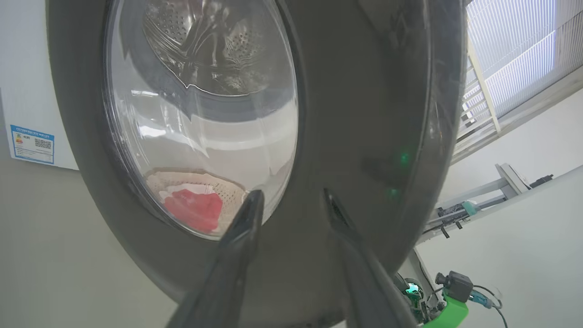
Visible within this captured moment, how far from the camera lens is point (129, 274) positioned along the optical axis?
1.672 feet

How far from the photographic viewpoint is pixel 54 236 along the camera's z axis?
44.8 centimetres

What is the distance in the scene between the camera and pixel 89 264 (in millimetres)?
467

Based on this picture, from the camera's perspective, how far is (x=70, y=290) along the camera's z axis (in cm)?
42.0

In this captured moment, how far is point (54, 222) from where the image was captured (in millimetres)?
460

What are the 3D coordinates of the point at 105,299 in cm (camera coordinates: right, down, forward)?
(-40.0, 27.2, 45.4)

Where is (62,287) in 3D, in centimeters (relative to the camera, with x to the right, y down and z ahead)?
(-46.0, 23.0, 41.4)

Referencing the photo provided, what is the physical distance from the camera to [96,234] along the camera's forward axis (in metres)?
0.51

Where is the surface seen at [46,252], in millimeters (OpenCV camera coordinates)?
(-506, 164, 425)

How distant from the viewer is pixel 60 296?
15.92 inches

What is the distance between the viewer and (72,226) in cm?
48.1

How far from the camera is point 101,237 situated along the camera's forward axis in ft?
1.68
